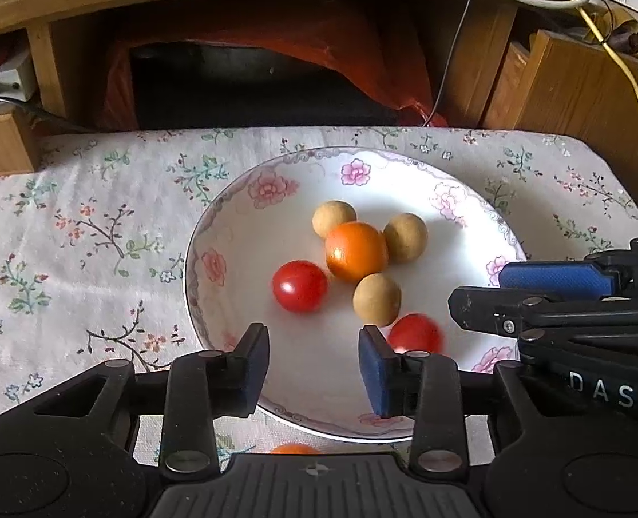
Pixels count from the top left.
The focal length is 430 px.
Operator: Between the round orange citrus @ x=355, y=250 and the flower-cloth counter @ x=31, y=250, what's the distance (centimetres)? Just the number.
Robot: 21.0
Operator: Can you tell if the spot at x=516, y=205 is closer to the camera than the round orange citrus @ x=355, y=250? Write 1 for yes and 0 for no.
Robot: 0
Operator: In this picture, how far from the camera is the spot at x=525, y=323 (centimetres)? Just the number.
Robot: 13.6
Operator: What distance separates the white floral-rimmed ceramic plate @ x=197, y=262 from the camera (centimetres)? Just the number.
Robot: 21.2
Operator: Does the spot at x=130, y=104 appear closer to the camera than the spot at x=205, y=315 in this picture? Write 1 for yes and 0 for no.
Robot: 0
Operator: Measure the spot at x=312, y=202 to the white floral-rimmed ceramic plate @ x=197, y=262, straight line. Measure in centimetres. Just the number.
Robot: 9.0
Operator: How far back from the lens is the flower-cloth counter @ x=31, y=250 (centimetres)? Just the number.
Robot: 23.7
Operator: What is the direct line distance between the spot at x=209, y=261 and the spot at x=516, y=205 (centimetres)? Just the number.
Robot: 22.8
